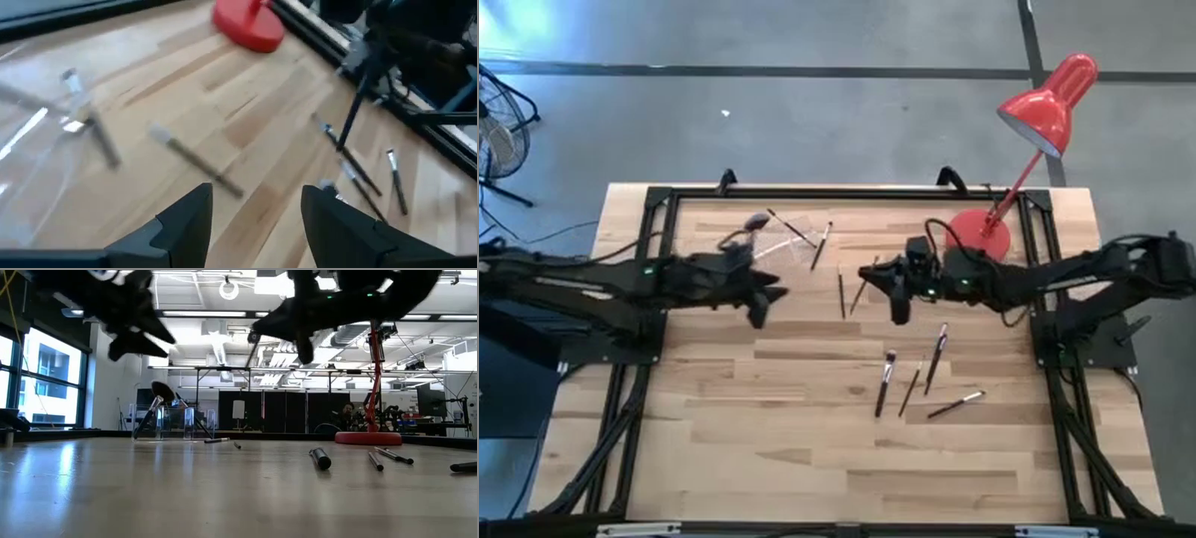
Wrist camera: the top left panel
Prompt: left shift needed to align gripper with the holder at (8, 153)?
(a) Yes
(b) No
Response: a

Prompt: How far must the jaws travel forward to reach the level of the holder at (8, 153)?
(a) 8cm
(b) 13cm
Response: b

